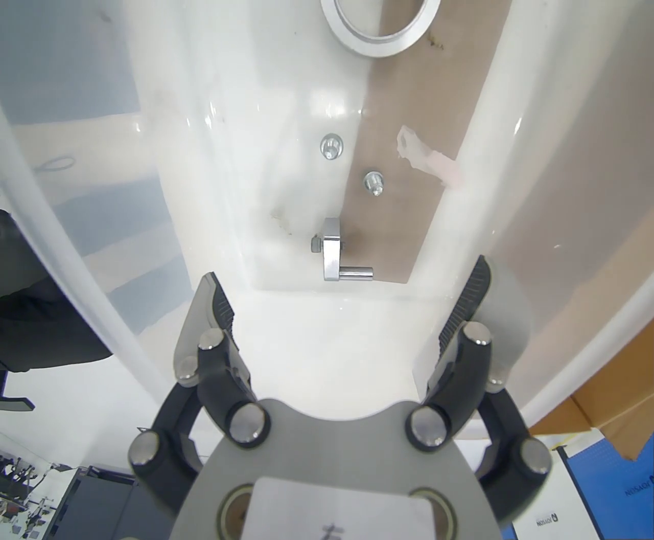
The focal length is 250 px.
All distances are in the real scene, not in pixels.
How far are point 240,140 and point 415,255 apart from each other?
0.456 ft

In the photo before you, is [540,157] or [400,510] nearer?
[400,510]

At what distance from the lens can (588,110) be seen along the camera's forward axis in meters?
0.127

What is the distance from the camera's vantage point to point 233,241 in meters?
0.173

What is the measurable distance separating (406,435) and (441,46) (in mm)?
156

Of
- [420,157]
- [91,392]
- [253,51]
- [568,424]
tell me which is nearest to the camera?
[253,51]

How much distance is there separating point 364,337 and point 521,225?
160mm

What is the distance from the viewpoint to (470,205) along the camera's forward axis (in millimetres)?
162

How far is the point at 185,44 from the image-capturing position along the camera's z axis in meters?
0.107

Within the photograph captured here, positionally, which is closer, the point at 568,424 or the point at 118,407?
the point at 568,424

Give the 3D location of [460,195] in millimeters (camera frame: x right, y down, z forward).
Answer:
(78, -41, 157)

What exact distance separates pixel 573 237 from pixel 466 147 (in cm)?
7.4

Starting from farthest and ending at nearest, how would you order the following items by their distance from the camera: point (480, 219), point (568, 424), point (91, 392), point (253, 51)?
point (91, 392) → point (568, 424) → point (480, 219) → point (253, 51)

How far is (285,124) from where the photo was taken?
131 mm

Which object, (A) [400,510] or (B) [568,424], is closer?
(A) [400,510]

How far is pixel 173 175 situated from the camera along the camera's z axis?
14.3cm

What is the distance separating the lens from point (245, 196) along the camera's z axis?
6.06 inches

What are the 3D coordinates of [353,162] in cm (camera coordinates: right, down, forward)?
(1.0, -5.7, 14.4)

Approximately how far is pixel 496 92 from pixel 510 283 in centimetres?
10.2

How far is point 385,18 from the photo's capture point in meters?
0.105

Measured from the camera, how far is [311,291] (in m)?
0.204

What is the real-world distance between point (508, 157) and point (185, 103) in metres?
0.184

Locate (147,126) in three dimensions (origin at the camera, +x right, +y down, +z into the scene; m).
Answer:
(-0.106, -0.073, 0.126)
